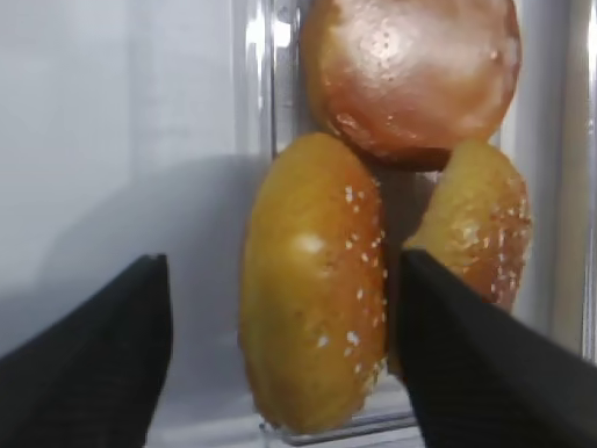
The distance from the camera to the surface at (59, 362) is eight centimetres.
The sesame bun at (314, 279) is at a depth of fourteen centimetres.
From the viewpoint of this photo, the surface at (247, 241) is fifteen centimetres away.
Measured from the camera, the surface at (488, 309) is nine centimetres away.
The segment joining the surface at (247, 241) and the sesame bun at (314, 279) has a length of two centimetres.
